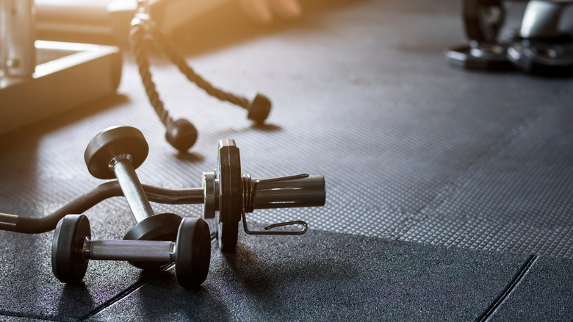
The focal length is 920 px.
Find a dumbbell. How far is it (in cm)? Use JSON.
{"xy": [138, 251], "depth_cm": 127.6}
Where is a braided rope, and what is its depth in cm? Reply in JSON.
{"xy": [178, 59], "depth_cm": 208.3}
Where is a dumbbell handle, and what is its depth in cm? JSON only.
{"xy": [129, 250], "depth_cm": 127.7}
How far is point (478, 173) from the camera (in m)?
1.810
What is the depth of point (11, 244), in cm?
147.0
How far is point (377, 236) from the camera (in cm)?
152.0
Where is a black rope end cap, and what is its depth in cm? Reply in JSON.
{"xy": [181, 134], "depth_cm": 189.2}
